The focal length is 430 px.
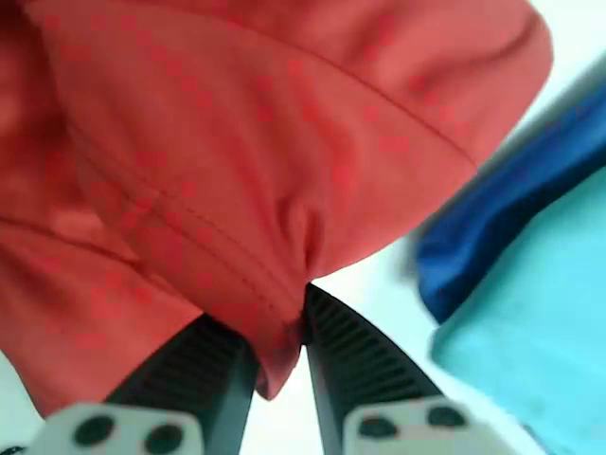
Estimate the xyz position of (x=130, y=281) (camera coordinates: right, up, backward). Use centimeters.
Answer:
(-7.7, -2.3, -18.2)

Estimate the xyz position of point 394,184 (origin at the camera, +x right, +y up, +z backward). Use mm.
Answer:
(32, 17, -165)

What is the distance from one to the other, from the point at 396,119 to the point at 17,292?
168 mm

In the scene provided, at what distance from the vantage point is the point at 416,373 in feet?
0.30

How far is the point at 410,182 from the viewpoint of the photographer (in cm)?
16.6

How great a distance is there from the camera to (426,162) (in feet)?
0.54

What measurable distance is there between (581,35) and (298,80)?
4.60 inches

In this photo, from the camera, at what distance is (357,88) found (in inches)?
6.19

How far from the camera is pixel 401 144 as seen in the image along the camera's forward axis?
163mm

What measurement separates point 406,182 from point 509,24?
0.07 meters

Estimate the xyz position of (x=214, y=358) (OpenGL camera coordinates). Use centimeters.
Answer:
(-2.2, -2.9, -9.6)

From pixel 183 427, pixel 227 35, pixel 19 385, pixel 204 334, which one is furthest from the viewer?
pixel 19 385

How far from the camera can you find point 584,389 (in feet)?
0.52

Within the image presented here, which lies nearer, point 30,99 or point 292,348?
point 292,348

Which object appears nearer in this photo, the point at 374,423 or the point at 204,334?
the point at 374,423

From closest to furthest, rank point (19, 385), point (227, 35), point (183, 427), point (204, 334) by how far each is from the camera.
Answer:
point (183, 427) → point (204, 334) → point (227, 35) → point (19, 385)

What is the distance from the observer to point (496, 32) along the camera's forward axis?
0.16 metres

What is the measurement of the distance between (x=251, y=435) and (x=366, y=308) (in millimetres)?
88

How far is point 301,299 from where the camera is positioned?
0.13m

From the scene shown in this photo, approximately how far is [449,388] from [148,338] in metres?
0.15

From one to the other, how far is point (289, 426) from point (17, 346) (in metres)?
0.13

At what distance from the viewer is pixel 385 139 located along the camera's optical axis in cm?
16.2

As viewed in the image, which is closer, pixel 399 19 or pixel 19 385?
pixel 399 19
